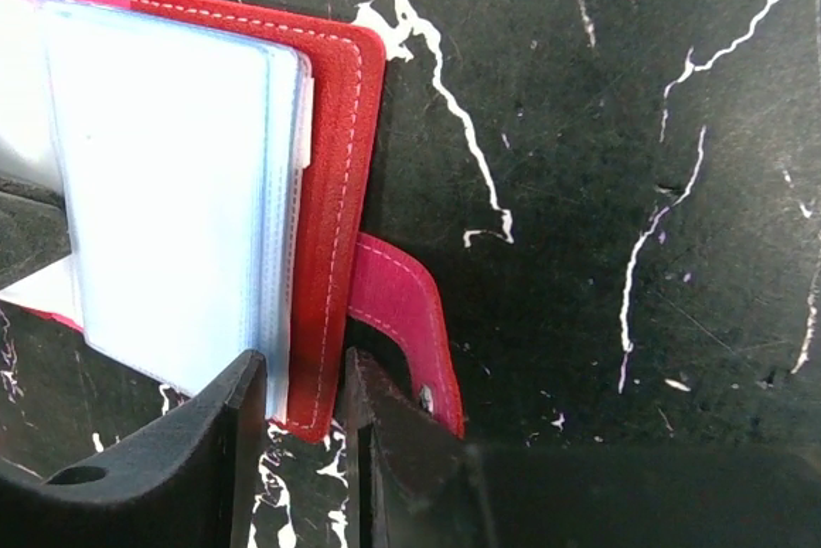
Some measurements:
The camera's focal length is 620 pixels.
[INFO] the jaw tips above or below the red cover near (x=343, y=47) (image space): below
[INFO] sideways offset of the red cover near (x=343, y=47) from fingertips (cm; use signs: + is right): 1.0
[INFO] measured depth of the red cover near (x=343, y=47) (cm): 11.6
